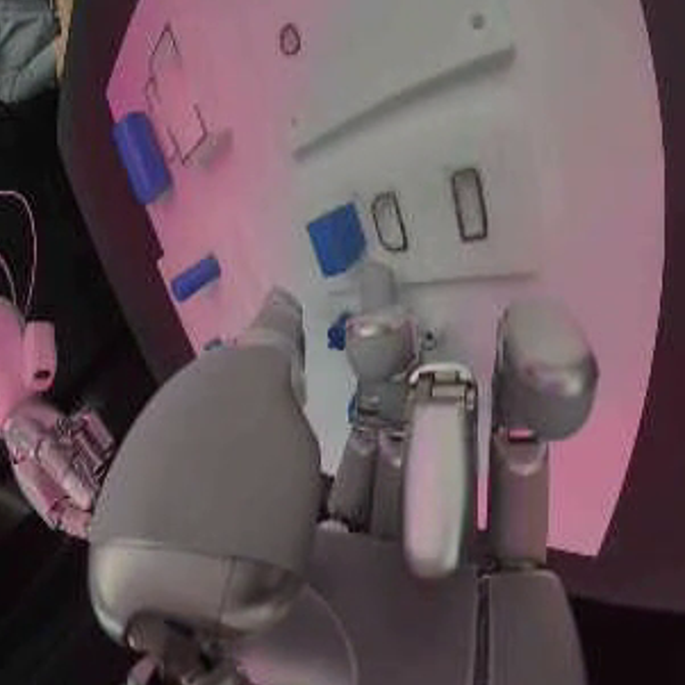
Who's closer to the camera, pixel [187, 203] or pixel [144, 219]?
It looks like pixel [187, 203] is nearer.

which one closer to camera, pixel [78, 60] or pixel [92, 149]?
Looks like pixel [78, 60].

What is the depth value of pixel [372, 121]?
125 mm or so.

Estimate how far pixel [92, 149] lies from pixel [185, 108] in the physical scene.
Straight line: 291 mm.

Can you tell how far pixel [185, 108] is from the camera?
Approximately 157 mm.

Camera distance of pixel [208, 294]?
I'd estimate 259 mm.

